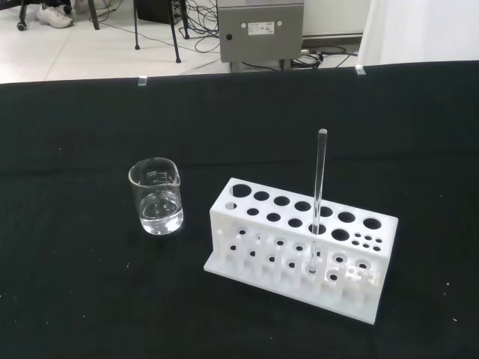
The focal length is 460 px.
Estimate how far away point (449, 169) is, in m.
0.78
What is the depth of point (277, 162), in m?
0.81
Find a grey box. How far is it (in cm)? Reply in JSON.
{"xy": [260, 28], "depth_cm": 252.4}
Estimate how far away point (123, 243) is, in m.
0.67
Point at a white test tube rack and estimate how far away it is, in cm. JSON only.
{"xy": [299, 246], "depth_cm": 56.9}
